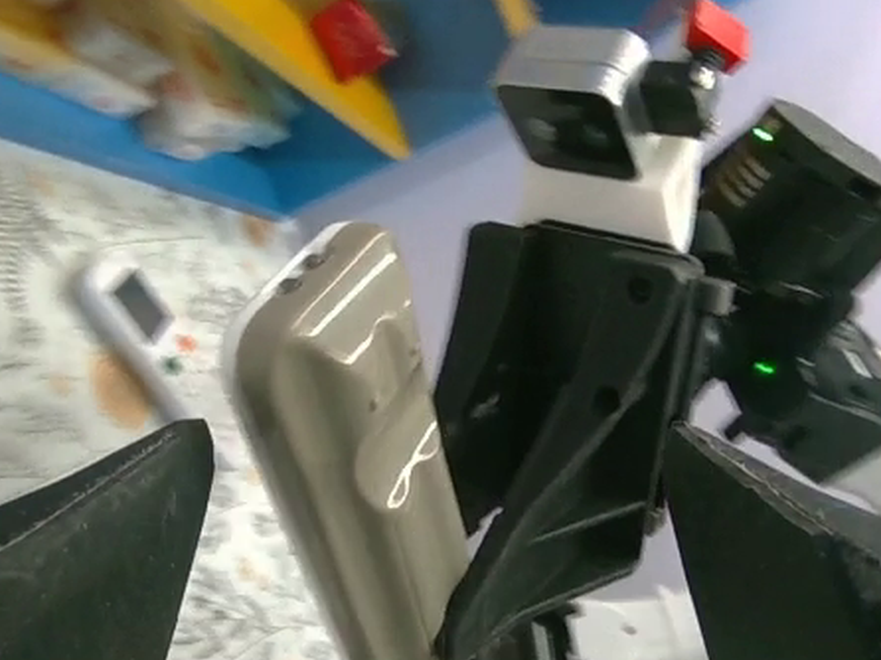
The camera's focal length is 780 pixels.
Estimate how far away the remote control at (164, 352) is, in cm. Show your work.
Real span ≈ 14.4 cm
Endpoints: (91, 260), (246, 455)
Span in the image = √((246 - 91)² + (455 - 260)²) = 249 px
Depth = focal length × real span / span in the image = 780 × 14.4 / 249 = 45.1 cm
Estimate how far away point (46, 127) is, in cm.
42.6
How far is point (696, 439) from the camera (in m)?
0.134
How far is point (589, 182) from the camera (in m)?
0.233
